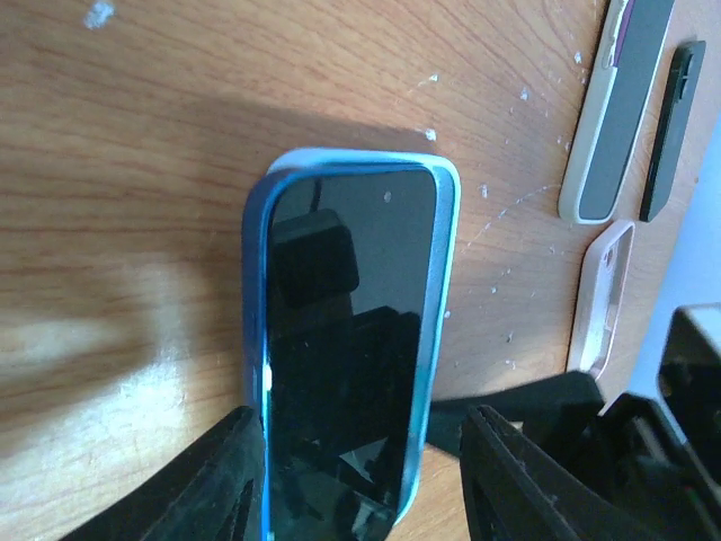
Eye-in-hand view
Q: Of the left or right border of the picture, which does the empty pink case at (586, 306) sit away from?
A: left
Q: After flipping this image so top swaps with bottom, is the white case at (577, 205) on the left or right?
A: right
